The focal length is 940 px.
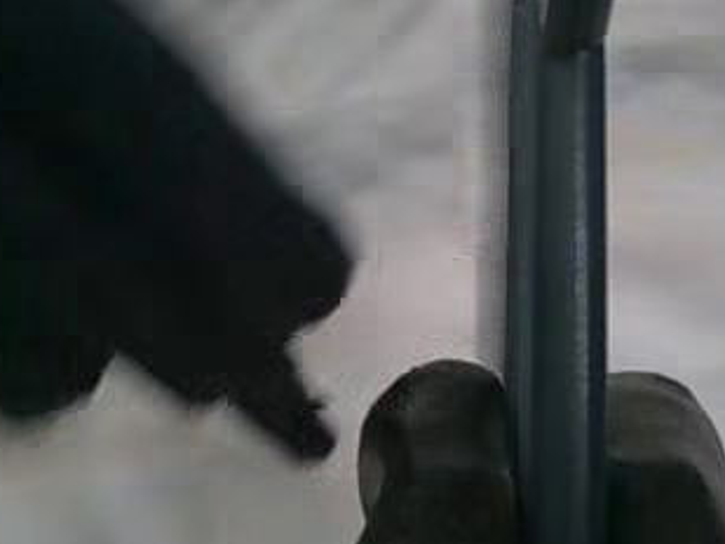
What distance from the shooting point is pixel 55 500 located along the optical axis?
84.5cm

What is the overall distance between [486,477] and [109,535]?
0.804m

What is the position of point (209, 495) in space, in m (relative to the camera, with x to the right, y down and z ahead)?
(-0.130, 0.193, 0.807)

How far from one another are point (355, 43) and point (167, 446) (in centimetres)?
43.0

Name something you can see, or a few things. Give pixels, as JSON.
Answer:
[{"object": "dark hanger", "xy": [552, 162]}]

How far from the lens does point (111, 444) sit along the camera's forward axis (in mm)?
854

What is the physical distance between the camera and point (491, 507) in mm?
71

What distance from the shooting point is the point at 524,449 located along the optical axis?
71 millimetres

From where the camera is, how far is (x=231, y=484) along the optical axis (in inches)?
31.70

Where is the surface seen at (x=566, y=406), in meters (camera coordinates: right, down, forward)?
(0.015, 0.010, 0.069)

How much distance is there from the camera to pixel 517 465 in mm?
73

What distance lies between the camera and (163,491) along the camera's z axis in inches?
32.30

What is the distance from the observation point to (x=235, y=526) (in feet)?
2.587

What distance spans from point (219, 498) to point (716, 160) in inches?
20.39
